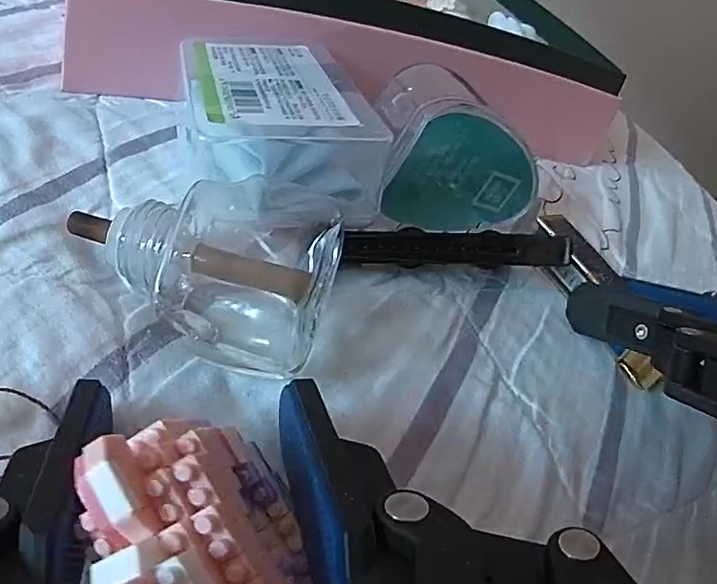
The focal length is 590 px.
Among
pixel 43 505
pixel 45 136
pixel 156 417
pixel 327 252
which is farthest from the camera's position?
pixel 45 136

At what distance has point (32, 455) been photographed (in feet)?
0.267

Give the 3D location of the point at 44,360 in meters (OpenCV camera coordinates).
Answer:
(-0.070, 0.017, 0.119)

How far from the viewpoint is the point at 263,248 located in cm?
14.7

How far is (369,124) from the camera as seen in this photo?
17.0 centimetres

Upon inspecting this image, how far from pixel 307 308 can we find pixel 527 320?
92 millimetres

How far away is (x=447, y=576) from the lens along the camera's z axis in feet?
0.229

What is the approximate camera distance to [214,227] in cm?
14.5

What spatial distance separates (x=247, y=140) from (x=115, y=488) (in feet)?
0.332

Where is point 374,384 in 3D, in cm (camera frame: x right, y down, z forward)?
(0.5, 2.4, 15.3)

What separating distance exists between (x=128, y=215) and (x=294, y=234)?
44 millimetres

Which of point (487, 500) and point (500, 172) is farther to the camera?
point (500, 172)

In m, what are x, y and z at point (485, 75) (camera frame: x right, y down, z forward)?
(0.063, -0.097, 0.258)

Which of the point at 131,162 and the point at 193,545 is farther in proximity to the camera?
the point at 131,162

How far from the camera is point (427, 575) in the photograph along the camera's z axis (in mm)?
70

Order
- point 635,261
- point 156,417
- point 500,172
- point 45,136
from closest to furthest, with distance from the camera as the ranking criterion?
point 156,417, point 45,136, point 500,172, point 635,261

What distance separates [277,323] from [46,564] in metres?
0.083

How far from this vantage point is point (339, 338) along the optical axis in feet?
0.524

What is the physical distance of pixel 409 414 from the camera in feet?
0.495

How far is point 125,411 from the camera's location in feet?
0.393

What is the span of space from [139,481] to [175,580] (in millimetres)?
17

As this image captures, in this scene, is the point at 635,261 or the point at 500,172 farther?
the point at 635,261

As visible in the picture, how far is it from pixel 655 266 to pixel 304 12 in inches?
7.88
